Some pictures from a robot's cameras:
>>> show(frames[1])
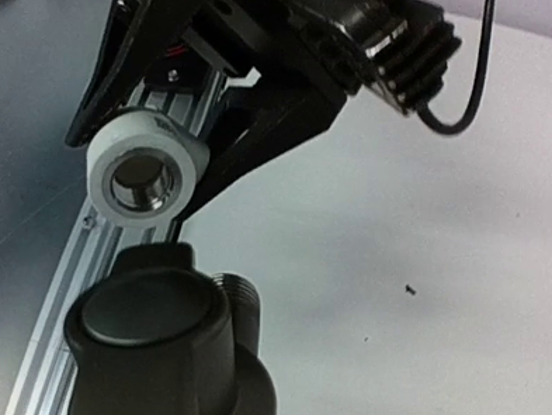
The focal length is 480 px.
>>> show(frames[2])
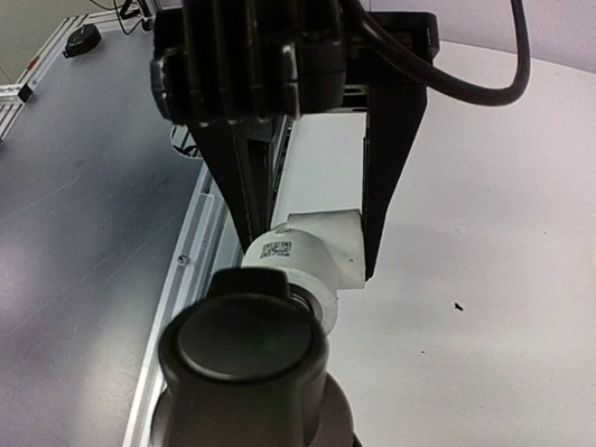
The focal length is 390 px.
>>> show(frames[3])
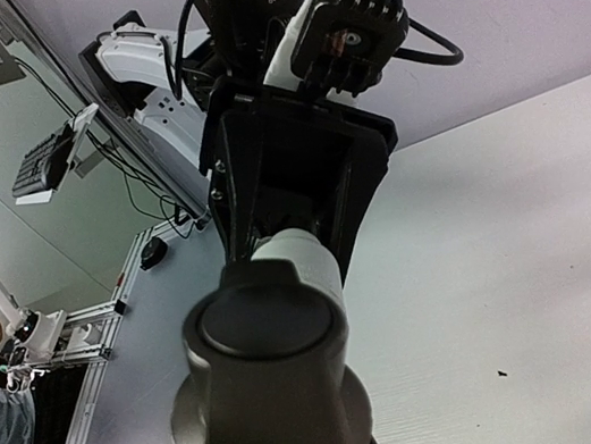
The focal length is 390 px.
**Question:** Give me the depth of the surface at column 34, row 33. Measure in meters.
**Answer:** 0.544 metres

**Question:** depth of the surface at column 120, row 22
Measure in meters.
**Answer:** 0.403 metres

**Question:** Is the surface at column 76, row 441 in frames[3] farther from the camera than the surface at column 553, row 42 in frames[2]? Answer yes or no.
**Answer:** Yes

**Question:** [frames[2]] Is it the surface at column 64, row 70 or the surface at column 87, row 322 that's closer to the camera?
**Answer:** The surface at column 87, row 322

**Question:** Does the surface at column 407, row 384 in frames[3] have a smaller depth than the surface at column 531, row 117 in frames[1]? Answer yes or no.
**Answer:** Yes

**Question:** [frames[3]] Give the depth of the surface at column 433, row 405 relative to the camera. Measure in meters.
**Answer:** 0.379 metres

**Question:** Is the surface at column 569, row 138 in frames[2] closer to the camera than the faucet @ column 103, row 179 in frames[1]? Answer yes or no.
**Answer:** No

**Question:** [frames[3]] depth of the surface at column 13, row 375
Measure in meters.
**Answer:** 1.705 metres

